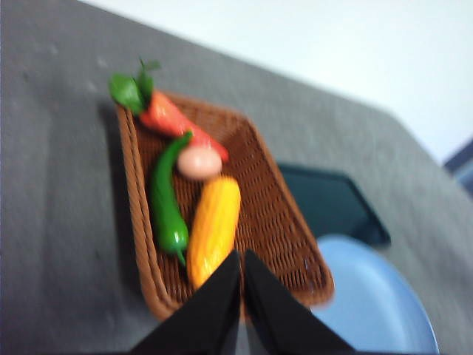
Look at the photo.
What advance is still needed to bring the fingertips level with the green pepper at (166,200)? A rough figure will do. about 20 centimeters
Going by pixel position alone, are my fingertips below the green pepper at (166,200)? yes
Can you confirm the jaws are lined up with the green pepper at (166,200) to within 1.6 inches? no
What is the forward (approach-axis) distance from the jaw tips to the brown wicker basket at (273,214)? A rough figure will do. about 26 centimeters
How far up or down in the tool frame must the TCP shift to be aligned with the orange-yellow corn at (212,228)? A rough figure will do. 9 centimeters down
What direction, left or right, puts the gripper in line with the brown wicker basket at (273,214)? right
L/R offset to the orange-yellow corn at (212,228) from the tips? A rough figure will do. 3 centimeters left
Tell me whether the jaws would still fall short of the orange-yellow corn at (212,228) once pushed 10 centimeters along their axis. yes
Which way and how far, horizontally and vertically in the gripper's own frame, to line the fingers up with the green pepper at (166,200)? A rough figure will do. 8 centimeters left and 7 centimeters down
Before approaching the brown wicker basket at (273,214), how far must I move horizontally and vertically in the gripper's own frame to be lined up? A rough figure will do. 4 centimeters right and 11 centimeters down
